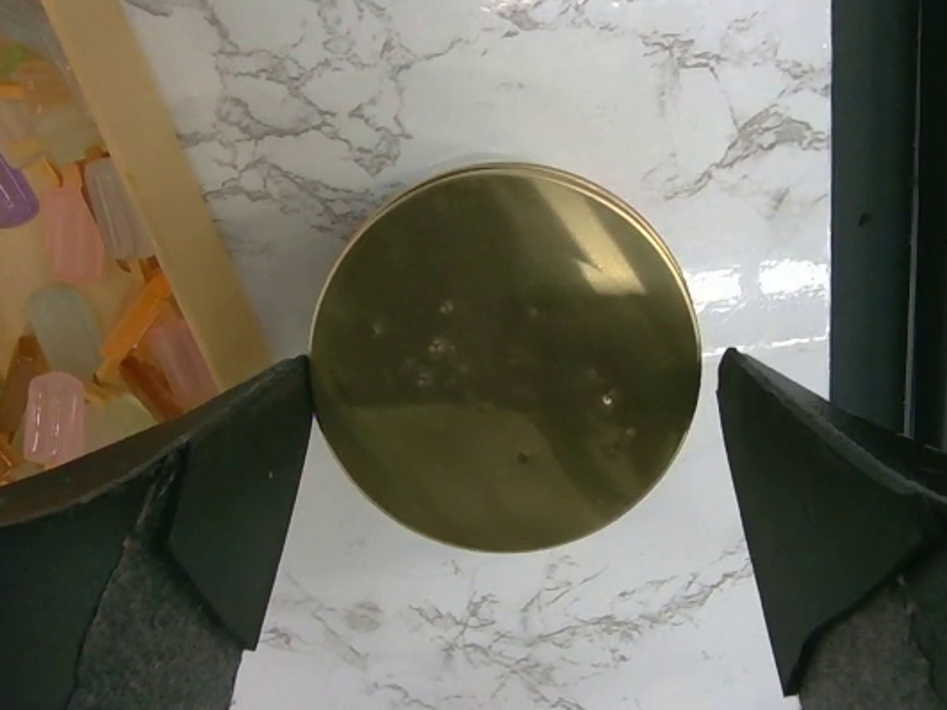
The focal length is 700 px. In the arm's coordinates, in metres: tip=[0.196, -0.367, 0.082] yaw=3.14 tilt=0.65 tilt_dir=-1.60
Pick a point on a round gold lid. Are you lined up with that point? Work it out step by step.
Round gold lid: pixel (507, 354)
Spot straight below the gripper: (514, 371)
Error right in the picture ≈ -0.001 m
Error up in the picture ≈ 0.008 m
Picture right, in the arm's axes = (cos(yaw), sin(yaw)) = (cos(3.14), sin(3.14)) = (-1.000, 0.002)
Picture up, in the arm's axes = (-sin(yaw), cos(yaw)) = (-0.002, -1.000)
Move = error right · picture right + error up · picture up = -0.001 · (-1.000, 0.002) + 0.008 · (-0.002, -1.000) = (0.001, -0.008) m
Target = tip + move = (0.196, -0.367) + (0.001, -0.008) = (0.197, -0.375) m
Distance to move = √(0.001² + (-0.008)²) = 0.008 m
Lined up (within 0.02 m)? 0.008 < 0.02, so yes
